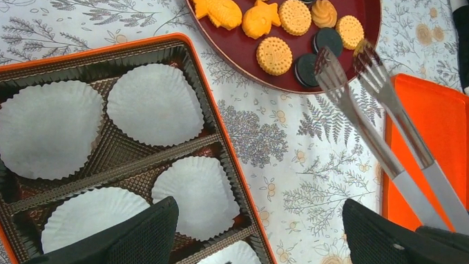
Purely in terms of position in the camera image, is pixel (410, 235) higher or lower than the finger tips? In the camera image, pixel (410, 235) appears lower than the finger tips.
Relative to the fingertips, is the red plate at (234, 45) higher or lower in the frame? The red plate at (234, 45) is higher in the frame.
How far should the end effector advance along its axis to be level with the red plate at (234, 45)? Something like 26.8 cm.
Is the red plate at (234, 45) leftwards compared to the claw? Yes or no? Yes
